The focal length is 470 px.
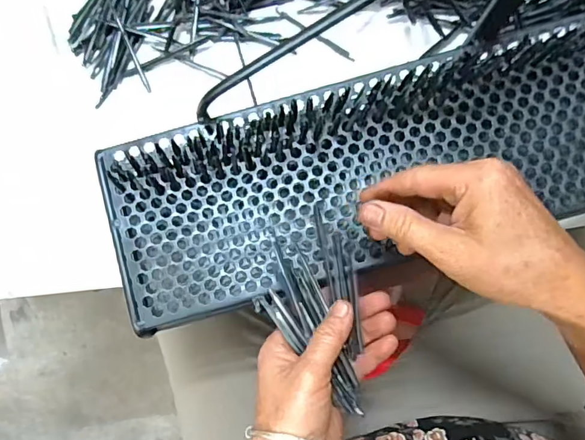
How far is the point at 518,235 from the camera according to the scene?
0.848 feet

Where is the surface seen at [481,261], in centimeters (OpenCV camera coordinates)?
(10.2, 2.5, 26.4)

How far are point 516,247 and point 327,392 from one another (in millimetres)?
137

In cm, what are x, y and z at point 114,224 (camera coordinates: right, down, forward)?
(-13.5, 0.4, 33.9)

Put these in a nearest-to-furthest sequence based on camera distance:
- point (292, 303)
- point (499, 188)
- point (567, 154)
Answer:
point (499, 188) < point (292, 303) < point (567, 154)

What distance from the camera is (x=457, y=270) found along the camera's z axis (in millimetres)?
275

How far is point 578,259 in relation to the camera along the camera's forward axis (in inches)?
10.04

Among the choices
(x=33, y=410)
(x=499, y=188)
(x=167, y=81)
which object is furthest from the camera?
(x=33, y=410)

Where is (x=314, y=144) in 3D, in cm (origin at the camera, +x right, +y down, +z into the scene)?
(1.4, -5.4, 35.8)

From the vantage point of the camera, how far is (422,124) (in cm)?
36.5

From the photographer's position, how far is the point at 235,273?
336mm

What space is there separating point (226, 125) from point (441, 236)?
17.7 centimetres

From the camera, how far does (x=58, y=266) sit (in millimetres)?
485

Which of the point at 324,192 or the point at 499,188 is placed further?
the point at 324,192

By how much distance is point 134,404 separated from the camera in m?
0.991

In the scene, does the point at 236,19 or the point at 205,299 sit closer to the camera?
the point at 205,299

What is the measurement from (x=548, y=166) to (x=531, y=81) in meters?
0.065

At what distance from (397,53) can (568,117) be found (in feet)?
0.538

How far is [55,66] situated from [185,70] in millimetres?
126

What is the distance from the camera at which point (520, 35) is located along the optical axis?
0.465m

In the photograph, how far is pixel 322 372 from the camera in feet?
0.944

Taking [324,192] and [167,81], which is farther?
[167,81]

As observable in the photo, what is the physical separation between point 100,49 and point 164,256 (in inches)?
9.54
